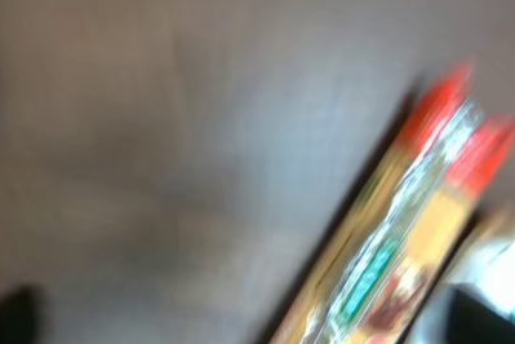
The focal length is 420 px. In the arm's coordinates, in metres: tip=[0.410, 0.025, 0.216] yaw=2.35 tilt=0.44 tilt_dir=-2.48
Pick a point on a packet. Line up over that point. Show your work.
Packet: pixel (371, 276)
Spot straight below the gripper: (216, 196)
Offset right in the image ≈ 0.106 m
Offset up in the image ≈ -0.050 m
Image right, in the arm's axes = (cos(yaw), sin(yaw)) = (cos(2.35), sin(2.35)) = (-0.703, 0.711)
Image up, in the arm's axes = (-sin(yaw), cos(yaw)) = (-0.711, -0.703)
Move = offset right · image right + offset up · image up = 0.106 · (-0.703, 0.711) + (-0.050) · (-0.711, -0.703) = (-0.039, 0.111) m
Goal = tip + move = (0.410, 0.025) + (-0.039, 0.111) = (0.371, 0.136) m
Length of the move = √((-0.039)² + 0.111²) = 0.118 m
Lined up to begin with (within 0.02 m)? 0.118 ≥ 0.02, so no
